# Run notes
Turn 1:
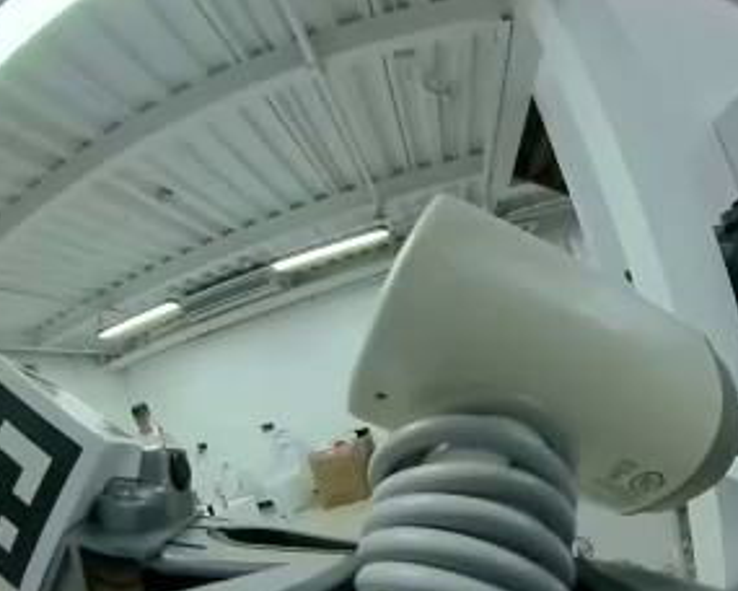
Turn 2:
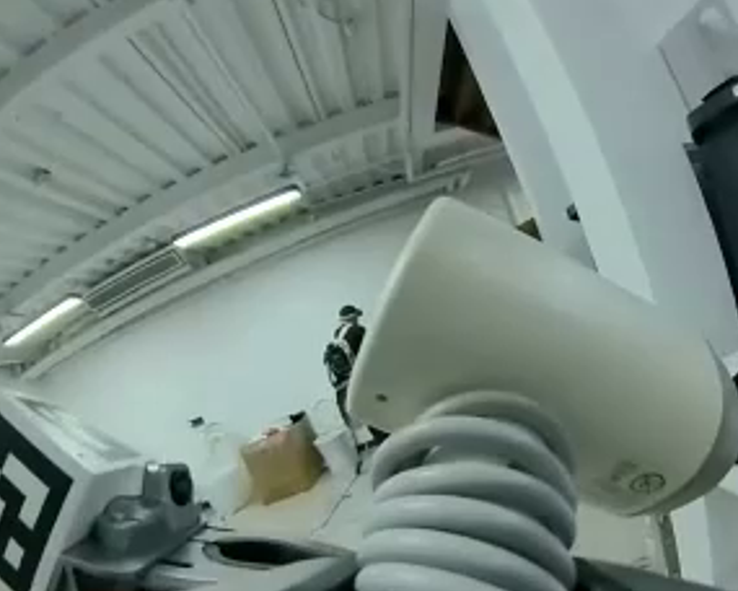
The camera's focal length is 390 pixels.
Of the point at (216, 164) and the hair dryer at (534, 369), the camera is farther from the point at (216, 164).
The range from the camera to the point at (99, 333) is 4251 mm.
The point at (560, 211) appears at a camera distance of 1726 mm.
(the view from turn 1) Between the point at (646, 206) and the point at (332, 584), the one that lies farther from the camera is the point at (646, 206).
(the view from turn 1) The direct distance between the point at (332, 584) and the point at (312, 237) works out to 4051 mm.
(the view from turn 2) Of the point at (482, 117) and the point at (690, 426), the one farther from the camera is the point at (482, 117).
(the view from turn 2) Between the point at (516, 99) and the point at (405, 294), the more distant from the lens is the point at (516, 99).
